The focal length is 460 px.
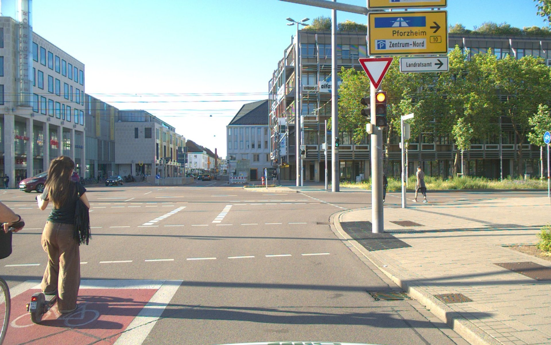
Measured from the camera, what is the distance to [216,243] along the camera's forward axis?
949cm

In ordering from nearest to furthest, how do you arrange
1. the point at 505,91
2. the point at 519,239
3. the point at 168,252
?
the point at 168,252 → the point at 519,239 → the point at 505,91

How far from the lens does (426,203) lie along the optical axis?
21.1 metres

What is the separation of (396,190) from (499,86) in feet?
124

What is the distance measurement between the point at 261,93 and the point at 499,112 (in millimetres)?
38319

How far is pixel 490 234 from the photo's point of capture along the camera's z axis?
1008cm

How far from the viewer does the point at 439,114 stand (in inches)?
2313

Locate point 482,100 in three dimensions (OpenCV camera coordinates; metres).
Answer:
(23.91, -7.78, 54.61)

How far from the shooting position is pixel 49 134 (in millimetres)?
71062

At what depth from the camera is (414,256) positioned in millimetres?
8051

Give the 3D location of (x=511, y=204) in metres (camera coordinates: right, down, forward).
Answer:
(9.29, 1.34, 18.62)

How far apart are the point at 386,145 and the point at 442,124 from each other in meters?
7.95

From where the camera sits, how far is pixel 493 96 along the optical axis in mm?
58341

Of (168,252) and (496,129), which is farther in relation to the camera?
(496,129)

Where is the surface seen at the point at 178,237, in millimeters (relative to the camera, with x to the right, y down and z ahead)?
(-2294, 1451, 10494)

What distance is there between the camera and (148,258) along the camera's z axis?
313 inches

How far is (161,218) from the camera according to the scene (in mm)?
14432

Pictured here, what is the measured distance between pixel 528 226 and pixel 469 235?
233 centimetres

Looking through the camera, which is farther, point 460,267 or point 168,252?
point 168,252

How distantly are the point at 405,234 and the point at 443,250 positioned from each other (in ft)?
7.49

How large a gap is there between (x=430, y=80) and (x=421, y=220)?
50.5 m

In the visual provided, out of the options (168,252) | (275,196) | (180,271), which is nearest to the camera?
(180,271)

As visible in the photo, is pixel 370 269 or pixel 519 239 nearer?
pixel 370 269
